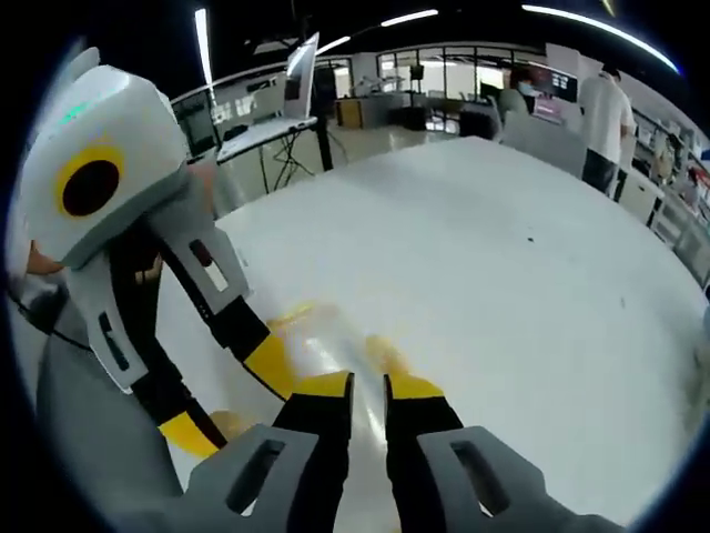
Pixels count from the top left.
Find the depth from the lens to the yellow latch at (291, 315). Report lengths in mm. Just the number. 266
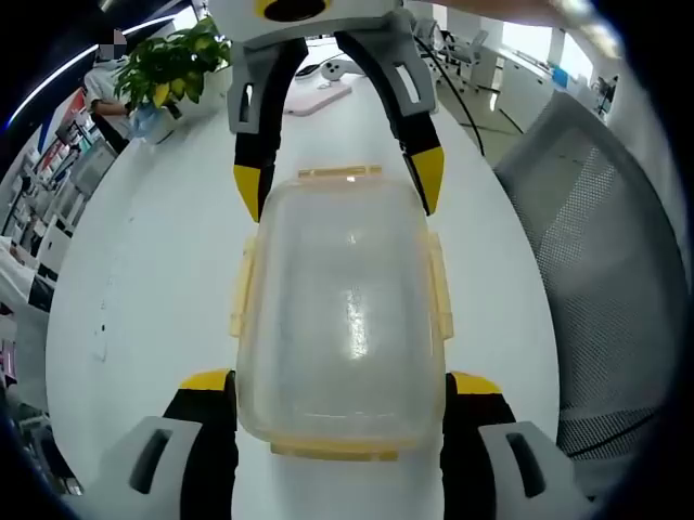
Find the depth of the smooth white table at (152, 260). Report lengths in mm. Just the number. 236
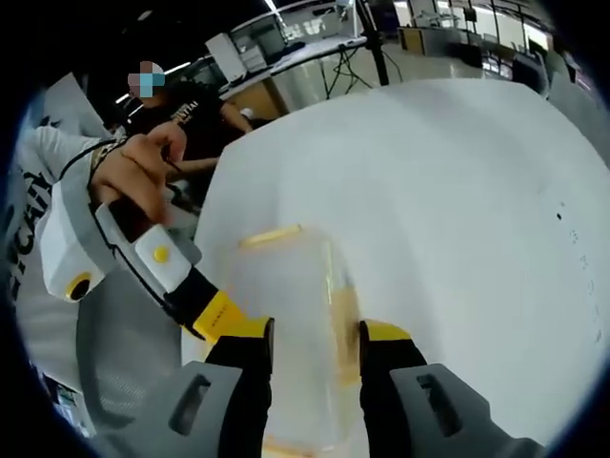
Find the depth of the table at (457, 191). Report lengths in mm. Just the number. 204
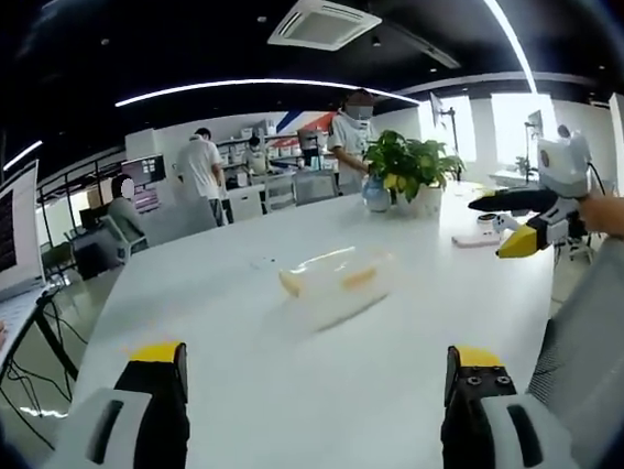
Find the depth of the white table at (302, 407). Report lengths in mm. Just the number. 199
